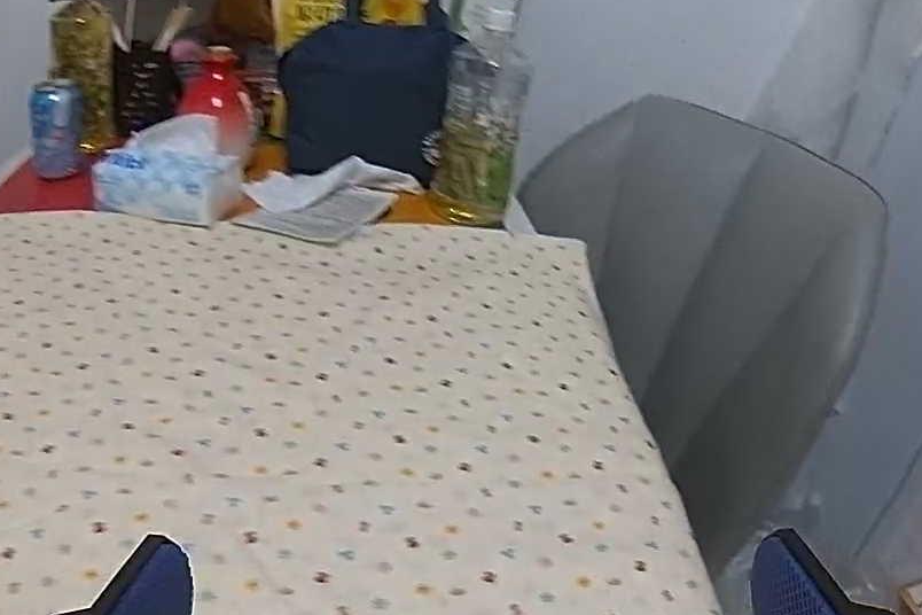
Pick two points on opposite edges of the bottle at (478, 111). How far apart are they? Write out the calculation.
Physical size ≈ 7.9 cm
Edges: (445, 106), (519, 118)
Size in the image = √((519 - 445)² + (118 - 106)²) = 75 px
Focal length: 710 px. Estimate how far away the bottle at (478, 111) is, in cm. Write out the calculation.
Distance = focal length × physical size / size in the image = 710 × 7.9 / 75 = 74.8 cm
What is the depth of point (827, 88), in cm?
115.0
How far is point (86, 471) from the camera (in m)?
0.379
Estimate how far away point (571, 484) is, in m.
0.442
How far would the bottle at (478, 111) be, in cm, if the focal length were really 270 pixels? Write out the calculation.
Distance = focal length × physical size / size in the image = 270 × 7.9 / 75 = 28.4 cm
